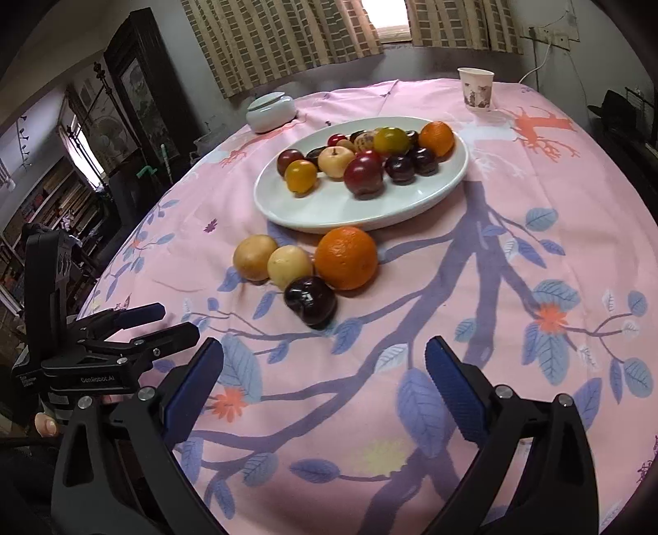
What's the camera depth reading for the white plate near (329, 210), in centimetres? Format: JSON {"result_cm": 26}
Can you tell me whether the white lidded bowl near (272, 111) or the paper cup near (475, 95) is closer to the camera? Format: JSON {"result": "paper cup"}
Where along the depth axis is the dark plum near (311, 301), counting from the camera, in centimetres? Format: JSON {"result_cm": 17}
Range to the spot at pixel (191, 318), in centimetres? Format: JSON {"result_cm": 22}
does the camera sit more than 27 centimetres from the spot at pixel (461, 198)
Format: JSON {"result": false}
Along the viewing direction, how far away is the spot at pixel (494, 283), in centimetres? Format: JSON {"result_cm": 15}
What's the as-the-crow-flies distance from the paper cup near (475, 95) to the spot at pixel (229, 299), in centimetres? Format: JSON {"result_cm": 52}
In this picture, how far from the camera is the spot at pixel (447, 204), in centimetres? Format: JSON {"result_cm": 22}
